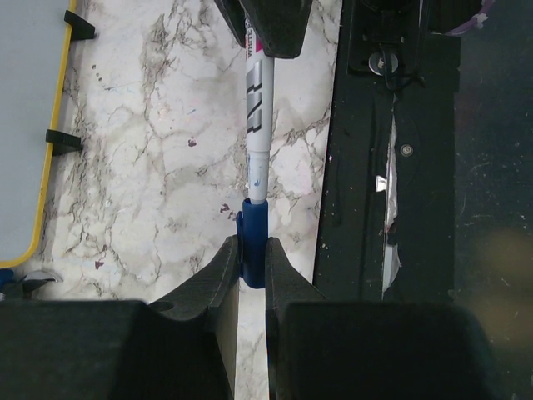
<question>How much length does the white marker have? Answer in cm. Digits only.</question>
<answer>5.9</answer>
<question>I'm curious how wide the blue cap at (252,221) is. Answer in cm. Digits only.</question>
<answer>1.2</answer>
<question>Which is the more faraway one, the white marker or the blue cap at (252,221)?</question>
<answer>blue cap</answer>
